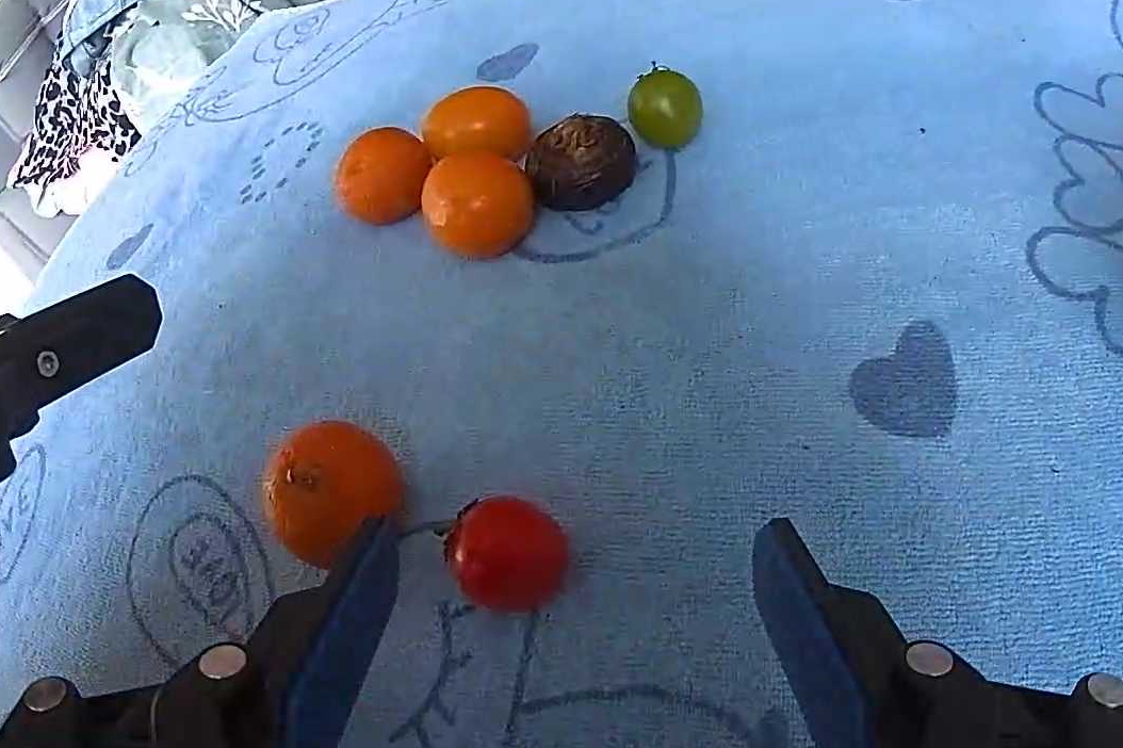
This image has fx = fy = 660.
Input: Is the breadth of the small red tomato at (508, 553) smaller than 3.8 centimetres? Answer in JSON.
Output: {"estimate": true}
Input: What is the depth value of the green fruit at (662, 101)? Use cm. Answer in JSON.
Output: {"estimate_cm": 22.4}
